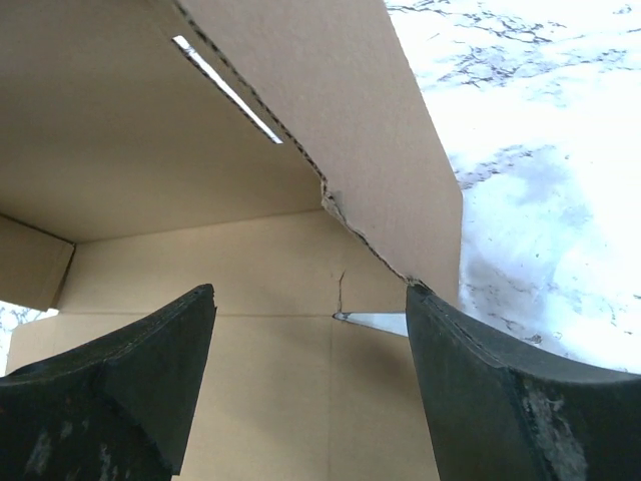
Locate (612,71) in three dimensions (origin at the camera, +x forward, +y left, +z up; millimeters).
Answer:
(165, -123, 73)

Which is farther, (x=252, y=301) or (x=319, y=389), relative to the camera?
(x=252, y=301)

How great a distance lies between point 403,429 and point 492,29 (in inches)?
7.82

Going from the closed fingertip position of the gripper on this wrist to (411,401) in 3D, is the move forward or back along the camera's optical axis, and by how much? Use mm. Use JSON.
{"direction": "forward", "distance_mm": 33}

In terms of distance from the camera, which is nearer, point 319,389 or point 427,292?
point 427,292

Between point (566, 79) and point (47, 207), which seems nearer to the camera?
point (566, 79)

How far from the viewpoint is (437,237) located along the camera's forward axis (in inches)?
6.30

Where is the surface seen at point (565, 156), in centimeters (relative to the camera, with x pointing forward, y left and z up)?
(16.9, -10.5, 3.8)

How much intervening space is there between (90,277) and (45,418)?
28.9 centimetres

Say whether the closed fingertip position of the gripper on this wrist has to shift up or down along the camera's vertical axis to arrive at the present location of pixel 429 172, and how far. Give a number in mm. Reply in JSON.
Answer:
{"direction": "up", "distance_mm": 47}

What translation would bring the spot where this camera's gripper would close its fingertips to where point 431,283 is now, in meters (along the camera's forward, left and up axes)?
(0.008, -0.049, 0.004)

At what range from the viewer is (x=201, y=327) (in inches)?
5.26

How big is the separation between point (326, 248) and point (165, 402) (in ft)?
0.42

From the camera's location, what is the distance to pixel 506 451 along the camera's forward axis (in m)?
0.07

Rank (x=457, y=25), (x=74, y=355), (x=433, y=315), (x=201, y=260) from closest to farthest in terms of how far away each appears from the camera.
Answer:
1. (x=74, y=355)
2. (x=433, y=315)
3. (x=457, y=25)
4. (x=201, y=260)

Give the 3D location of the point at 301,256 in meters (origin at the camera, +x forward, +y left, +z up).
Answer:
(0.224, 0.012, -0.007)

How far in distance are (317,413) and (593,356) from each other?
0.13 metres

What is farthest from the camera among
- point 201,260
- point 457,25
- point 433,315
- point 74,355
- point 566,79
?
point 201,260

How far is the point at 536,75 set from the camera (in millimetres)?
180

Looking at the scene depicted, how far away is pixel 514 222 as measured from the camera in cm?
17.4

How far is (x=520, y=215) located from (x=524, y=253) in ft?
0.06

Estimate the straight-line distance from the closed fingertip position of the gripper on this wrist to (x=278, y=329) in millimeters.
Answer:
82

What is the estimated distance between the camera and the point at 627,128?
16.0cm

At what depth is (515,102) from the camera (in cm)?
18.2

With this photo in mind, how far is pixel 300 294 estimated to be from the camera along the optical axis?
0.723 feet

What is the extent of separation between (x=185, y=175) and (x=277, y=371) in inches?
4.58

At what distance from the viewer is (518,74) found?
183 millimetres
